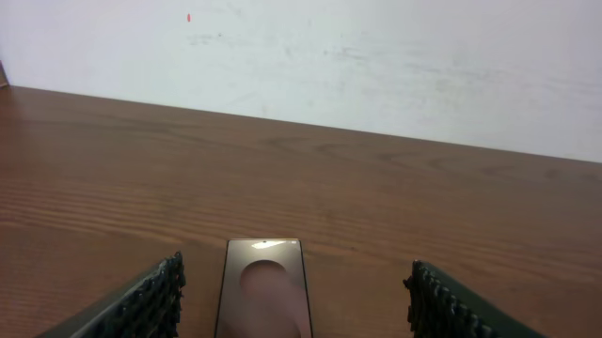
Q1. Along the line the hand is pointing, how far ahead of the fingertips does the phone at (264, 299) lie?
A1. 12.3 centimeters

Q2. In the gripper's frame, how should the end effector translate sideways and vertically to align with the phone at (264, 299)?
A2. 3.4 centimeters to the left, 15.3 centimeters down

